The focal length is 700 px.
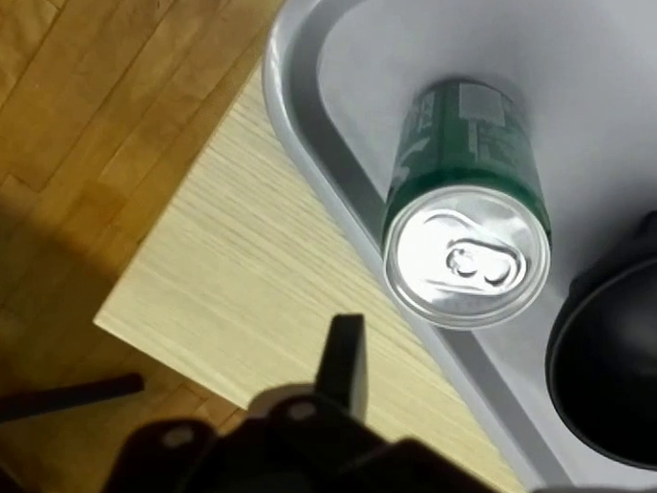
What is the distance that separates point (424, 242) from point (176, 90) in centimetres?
96.6

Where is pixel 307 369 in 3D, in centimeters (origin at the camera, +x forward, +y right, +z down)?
(39.6, -1.1, 6.9)

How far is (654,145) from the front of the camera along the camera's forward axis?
29.3 cm

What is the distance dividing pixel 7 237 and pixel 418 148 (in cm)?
122.9

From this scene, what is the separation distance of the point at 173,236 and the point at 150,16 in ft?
2.610

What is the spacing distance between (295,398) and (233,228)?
0.810 feet

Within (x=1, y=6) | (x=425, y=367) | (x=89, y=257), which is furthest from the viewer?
(x=89, y=257)

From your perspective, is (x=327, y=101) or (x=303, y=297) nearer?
(x=327, y=101)

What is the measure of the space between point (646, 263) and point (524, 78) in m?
0.094

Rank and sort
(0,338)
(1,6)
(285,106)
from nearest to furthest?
1. (285,106)
2. (1,6)
3. (0,338)

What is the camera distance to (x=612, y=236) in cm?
31.8

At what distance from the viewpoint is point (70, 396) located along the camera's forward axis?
1401 millimetres

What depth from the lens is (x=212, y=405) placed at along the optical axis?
1.437 metres

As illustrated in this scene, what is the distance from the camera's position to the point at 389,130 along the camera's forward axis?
12.33 inches

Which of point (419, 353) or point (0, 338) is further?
point (0, 338)

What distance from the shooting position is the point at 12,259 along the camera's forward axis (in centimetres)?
134.2

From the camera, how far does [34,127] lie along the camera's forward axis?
47.22 inches

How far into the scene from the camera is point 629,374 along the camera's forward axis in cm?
32.6

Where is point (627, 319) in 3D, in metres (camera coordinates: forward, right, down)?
(0.317, 0.143, 0.035)

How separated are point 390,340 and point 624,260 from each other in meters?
0.147

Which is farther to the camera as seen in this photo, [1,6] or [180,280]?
[1,6]

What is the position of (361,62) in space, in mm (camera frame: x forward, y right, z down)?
(300, 15, -78)

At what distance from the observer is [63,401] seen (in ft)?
4.585
